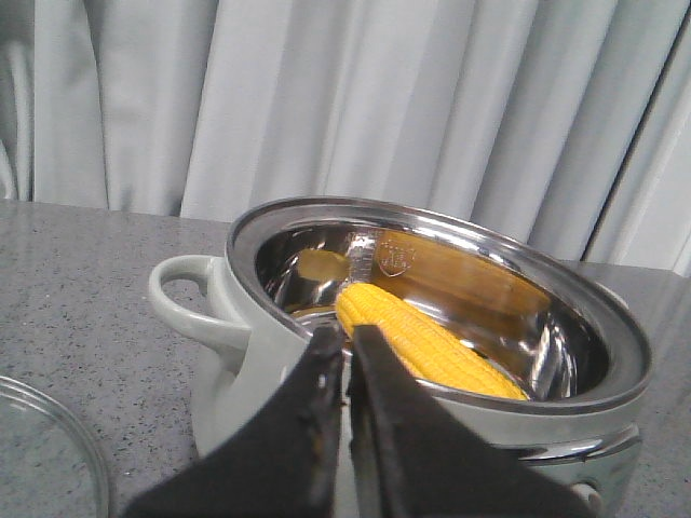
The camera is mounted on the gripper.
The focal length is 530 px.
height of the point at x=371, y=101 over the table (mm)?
Its height is 186 mm.
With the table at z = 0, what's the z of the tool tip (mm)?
The drop is 189 mm.
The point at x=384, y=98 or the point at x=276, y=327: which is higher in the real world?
It's the point at x=384, y=98.
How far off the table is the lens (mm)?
It's 261 mm up.
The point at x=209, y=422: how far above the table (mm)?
Its height is 63 mm.
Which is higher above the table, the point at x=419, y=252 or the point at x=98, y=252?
The point at x=419, y=252 is higher.
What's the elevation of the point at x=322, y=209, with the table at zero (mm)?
Its height is 137 mm.
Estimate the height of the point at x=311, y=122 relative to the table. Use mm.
It's 144 mm up.
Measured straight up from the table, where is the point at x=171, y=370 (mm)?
It's 0 mm up.
